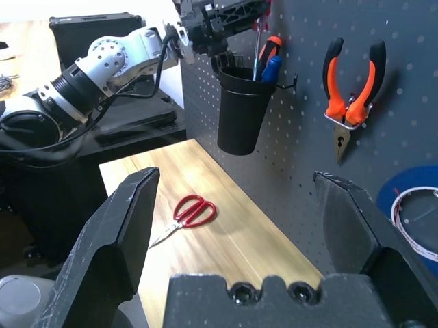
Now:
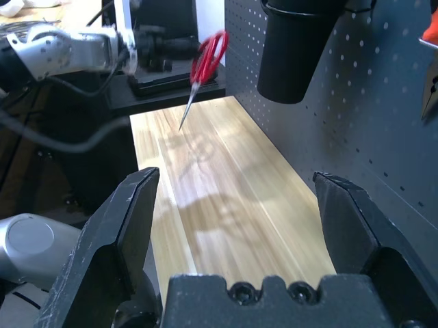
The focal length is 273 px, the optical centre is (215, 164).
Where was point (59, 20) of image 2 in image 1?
[17, 74]
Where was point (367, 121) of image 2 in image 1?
[303, 163]
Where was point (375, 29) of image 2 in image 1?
[299, 98]
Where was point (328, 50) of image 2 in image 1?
[268, 110]
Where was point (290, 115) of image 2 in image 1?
[245, 157]
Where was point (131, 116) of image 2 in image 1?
[99, 165]
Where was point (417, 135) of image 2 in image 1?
[336, 174]
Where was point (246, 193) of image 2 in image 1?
[215, 227]
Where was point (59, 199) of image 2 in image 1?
[18, 253]
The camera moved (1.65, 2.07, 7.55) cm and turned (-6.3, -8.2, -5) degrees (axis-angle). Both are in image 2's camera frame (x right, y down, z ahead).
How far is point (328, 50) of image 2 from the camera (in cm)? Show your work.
In image 1: (268, 110)
Lens distortion: small
Corrected for the turn = (268, 110) rotated by (6.3, 8.2, 5) degrees = (318, 82)
Disparity in y = 82 − 50 = 32 px
Pixels from centre = 82 − 164 = -82 px
Depth = (focal length × move down − pixels from centre × move ahead) / disparity = (273 × 2.07 − (-82) × 7.55) / 32 = (565.11 − (-619.1)) / 32 = 1184.21 / 32 = 37.0 cm
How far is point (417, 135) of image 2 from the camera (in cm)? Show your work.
In image 1: (336, 174)
Lens distortion: small
Corrected for the turn = (336, 174) rotated by (6.3, 8.2, 5) degrees = (386, 157)
Disparity in x = 386 − 417 = -31 px
Pixels from centre = 386 − 215 = 171 px
Depth = (focal length × move right − pixels from centre × move ahead) / disparity = (273 × 1.65 − 171 × 7.55) / (-31) = (450.45 − 1291.05) / (-31) = -840.6 / (-31) = 27.1 cm
